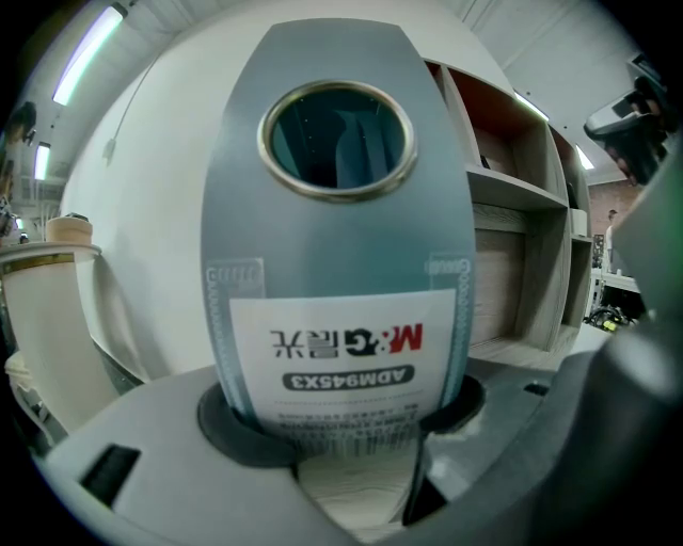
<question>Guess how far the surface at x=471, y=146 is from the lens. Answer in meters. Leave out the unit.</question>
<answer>0.145</answer>
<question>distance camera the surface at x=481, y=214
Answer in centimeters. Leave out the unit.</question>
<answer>27.1</answer>
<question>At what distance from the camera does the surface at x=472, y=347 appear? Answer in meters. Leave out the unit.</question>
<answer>0.308</answer>
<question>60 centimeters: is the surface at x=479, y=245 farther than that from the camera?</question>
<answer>No</answer>
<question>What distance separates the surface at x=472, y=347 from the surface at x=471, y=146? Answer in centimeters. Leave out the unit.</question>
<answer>41.1</answer>
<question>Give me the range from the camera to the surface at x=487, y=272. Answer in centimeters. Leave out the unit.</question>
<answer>29.3</answer>
